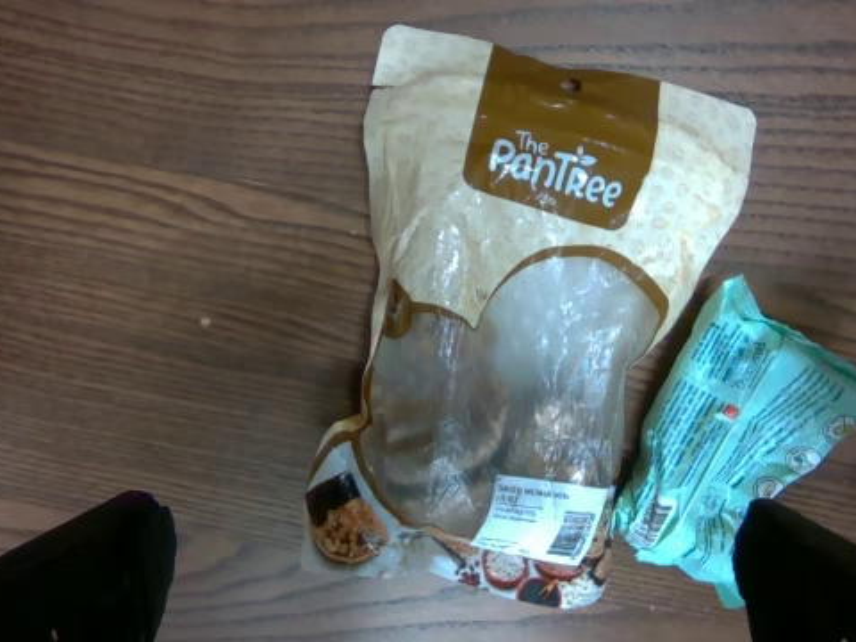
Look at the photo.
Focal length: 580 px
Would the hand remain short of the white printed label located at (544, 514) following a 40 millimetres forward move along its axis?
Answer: Yes.
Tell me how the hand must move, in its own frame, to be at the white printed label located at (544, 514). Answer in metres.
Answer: It's 0.039 metres to the right, 0.097 metres down and 0.101 metres forward.
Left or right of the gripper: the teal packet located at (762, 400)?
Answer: From what I can see, right.
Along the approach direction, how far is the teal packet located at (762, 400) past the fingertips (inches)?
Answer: Roughly 4.7 inches ahead of the tips.
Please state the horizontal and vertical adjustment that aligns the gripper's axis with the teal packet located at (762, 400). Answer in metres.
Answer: The in-plane displacement from the gripper axis to the teal packet located at (762, 400) amounts to 0.125 metres to the right and 0.055 metres down.
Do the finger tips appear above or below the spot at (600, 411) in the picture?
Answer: In the picture, the finger tips are below the spot at (600, 411).
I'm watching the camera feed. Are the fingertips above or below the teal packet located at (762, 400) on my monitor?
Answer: In the shot, the fingertips are below the teal packet located at (762, 400).
